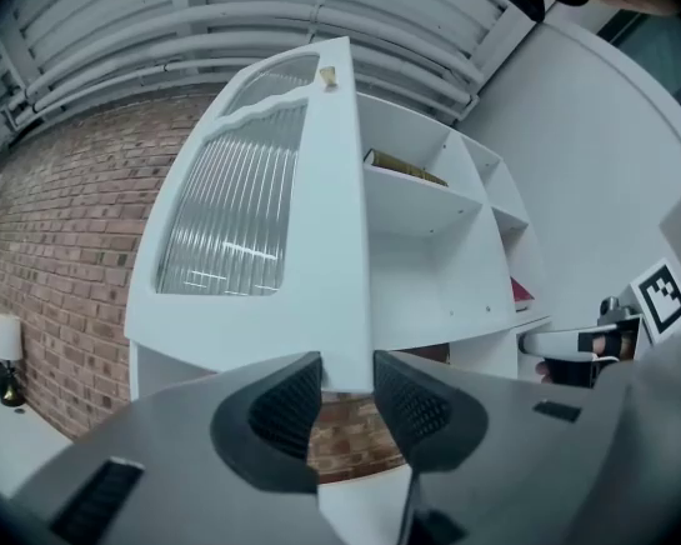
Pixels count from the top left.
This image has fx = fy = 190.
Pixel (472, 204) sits 41.7 cm from the camera.
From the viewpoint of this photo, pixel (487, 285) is 40.7 cm away.
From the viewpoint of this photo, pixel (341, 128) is 15.0 cm away.
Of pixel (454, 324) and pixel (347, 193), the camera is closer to pixel (347, 193).
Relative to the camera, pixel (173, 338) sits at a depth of 13.0 cm.
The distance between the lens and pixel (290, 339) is 11.9 cm.
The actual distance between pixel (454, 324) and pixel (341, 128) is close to 56.9 cm.
